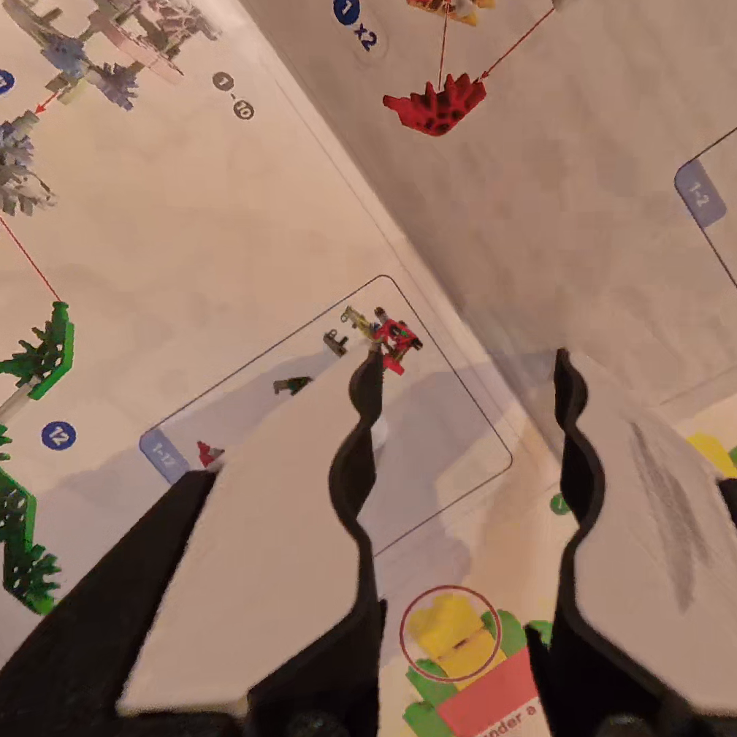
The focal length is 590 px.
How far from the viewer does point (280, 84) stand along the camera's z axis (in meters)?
0.16

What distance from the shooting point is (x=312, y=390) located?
0.12 m

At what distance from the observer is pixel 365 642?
0.07 metres

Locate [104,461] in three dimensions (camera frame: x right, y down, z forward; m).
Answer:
(-0.063, 0.024, 0.159)

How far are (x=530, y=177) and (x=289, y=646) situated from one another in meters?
0.12

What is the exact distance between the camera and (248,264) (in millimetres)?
167

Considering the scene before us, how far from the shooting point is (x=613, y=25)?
118mm

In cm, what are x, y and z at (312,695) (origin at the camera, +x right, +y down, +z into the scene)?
(-0.6, 3.7, 6.6)

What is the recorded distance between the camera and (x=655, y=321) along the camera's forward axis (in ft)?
0.45

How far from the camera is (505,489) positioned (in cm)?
16.2

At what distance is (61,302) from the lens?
0.534 ft

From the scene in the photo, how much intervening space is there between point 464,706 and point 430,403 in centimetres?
9.2

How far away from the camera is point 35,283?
0.16 meters

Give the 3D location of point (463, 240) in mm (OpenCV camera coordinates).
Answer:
(26, -33, 155)
